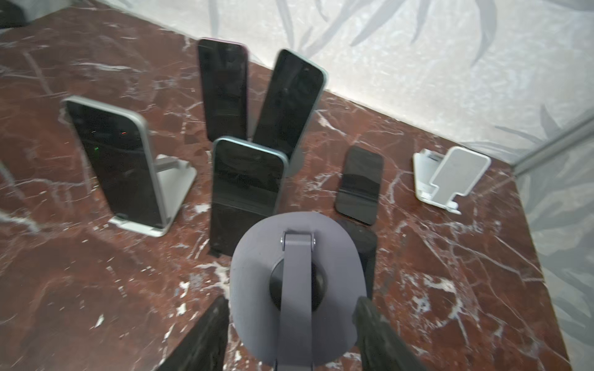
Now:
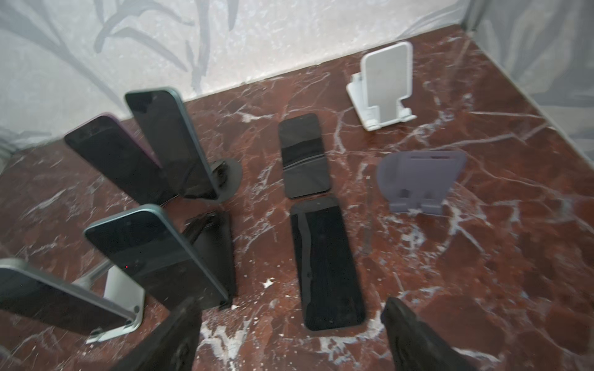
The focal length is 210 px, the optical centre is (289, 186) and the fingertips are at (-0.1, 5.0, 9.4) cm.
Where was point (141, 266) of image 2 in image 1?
[229, 198]
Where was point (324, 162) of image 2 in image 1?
[375, 201]
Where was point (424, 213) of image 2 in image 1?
[436, 289]
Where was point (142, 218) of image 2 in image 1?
[269, 160]
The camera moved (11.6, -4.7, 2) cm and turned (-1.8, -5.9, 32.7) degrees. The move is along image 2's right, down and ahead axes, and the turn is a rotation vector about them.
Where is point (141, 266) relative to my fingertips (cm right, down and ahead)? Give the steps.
Match in image 1: (229, 198)
Lens distortion: small
Corrected for the turn = (229, 198) rotated by (1.8, 5.9, -32.7) degrees = (265, 215)
Shift in x = 265 − 141 = 124 px
Pixels from centre = 265 − 289 = -24 px
Depth = (focal length × move right − pixels from centre × move ahead) / shift = (210 × 11.6 − (-24) × 2) / 124 = (2436 − (-48)) / 124 = 2484 / 124 = 20.0 cm
Right of the camera ≈ -14.1 cm
Down from the camera ≈ 7.1 cm
Offset = (right, down, depth) − fingertips = (-14.1, 7.1, 20.0) − (-0.1, 5.0, 9.4) = (-14.0, 2.1, 10.6) cm
Would the fingertips close on that exact spot? no
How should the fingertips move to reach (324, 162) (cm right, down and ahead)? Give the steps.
Match in image 1: (375, 201)
Lens distortion: small
Corrected for the turn = (375, 201) rotated by (1.8, 5.9, -32.7) degrees = (393, 138)
Shift in x = 393 − 324 = 69 px
Pixels from centre = 393 − 289 = 104 px
Depth = (focal length × move right − pixels from centre × move ahead) / shift = (210 × 11.6 − 104 × 2) / 69 = (2436 − 208) / 69 = 2228 / 69 = 32.3 cm
Right of the camera = (x − centre x) × depth / focal length = (324 − 289) × 32.3 / 210 = 5.4 cm
Down from the camera = (y − centre y) × depth / focal length = (162 − 186) × 32.3 / 210 = -3.7 cm
Offset = (right, down, depth) − fingertips = (5.4, -3.7, 32.3) − (-0.1, 5.0, 9.4) = (5.5, -8.7, 22.9) cm
Would the fingertips close on that exact spot? no
